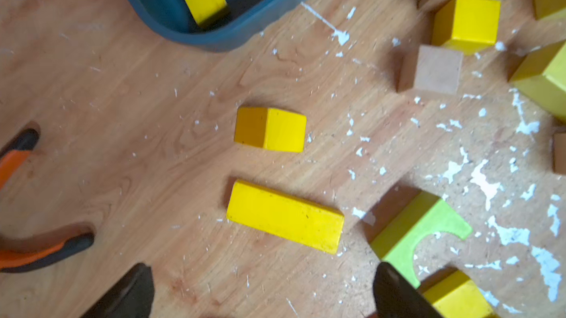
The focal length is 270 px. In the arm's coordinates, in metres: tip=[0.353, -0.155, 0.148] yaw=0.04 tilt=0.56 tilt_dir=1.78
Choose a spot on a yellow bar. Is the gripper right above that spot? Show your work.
Yellow bar: pixel (305, 222)
Going straight down, the gripper lands at: (276, 205)
Offset right in the picture: about 0.023 m
Offset up in the picture: about -0.012 m
Picture right, in the arm's axes = (cos(yaw), sin(yaw)) = (cos(0.04), sin(0.04)) = (0.999, 0.040)
Picture up, in the arm's axes = (-sin(yaw), cos(yaw)) = (-0.040, 0.999)
Move = offset right * picture right + offset up * picture up = 0.023 * (0.999, 0.040) + (-0.012) * (-0.040, 0.999) = (0.023, -0.011) m
Goal = tip + move = (0.353, -0.155) + (0.023, -0.011) = (0.376, -0.166) m
Length of the move = sqrt(0.023^2 + (-0.011)^2) = 0.025 m
Lined up (within 0.02 m)? 0.025 >= 0.02, so no
